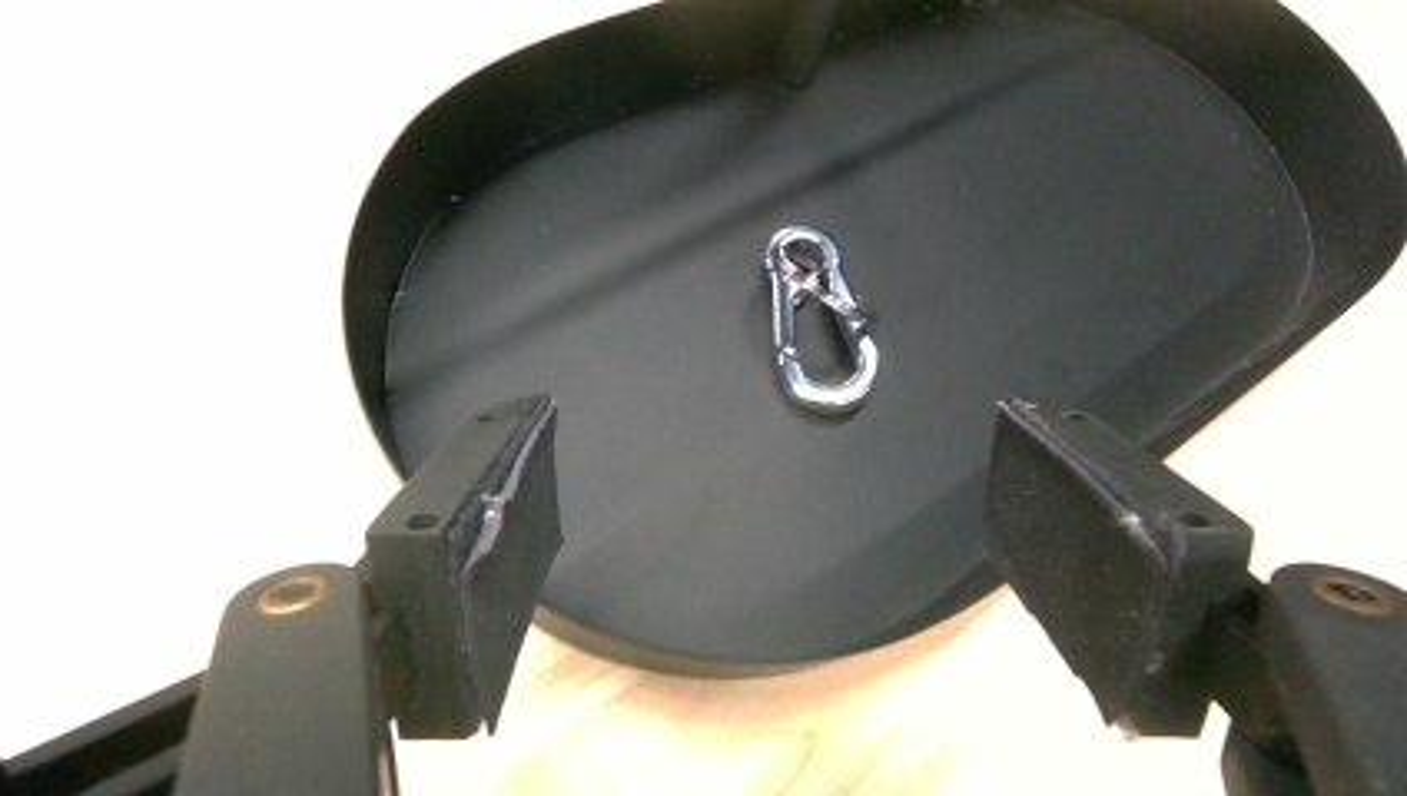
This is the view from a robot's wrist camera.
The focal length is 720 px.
**Question:** For my lab report, what is the width of the silver carabiner clip at (798, 276) in millimeters? Tell me briefly.
**Answer:** For the silver carabiner clip at (798, 276), the width is 22mm.

**Question:** How far from the camera would you say the silver carabiner clip at (798, 276) is in millimeters? Tell me briefly.
**Answer:** The silver carabiner clip at (798, 276) appears at a camera distance of 184mm.

**Question:** Find the distance between the black tray at (1096, 174) and the camera. Measure in millimeters. Tell me briefly.
**Answer:** Along the camera's viewing axis, the black tray at (1096, 174) is 223mm out.

